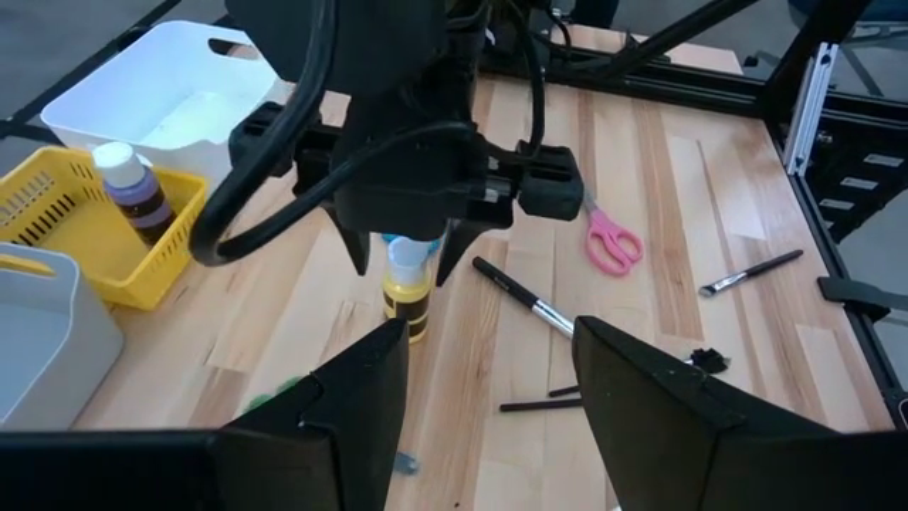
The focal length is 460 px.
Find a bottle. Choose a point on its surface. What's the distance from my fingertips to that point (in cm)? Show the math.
Where the fingertips would meet: at (499, 340), depth ≈ 11.0 cm
Bottle: at (134, 190), depth ≈ 34.1 cm
Forward = object depth - fingertip depth = 34.1 - 11.0 = 23.1 cm
Right of the fingertips ≈ -25.2 cm
Down from the fingertips ≈ -7.1 cm
Distance = √(forward² + right² + down²) = √(23.1² + (-25.2)² + (-7.1)²) = 34.9 cm
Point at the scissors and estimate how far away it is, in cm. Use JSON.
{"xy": [606, 233], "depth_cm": 45.2}
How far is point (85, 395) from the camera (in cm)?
31.1
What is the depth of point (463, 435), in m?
0.326
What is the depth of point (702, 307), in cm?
41.3
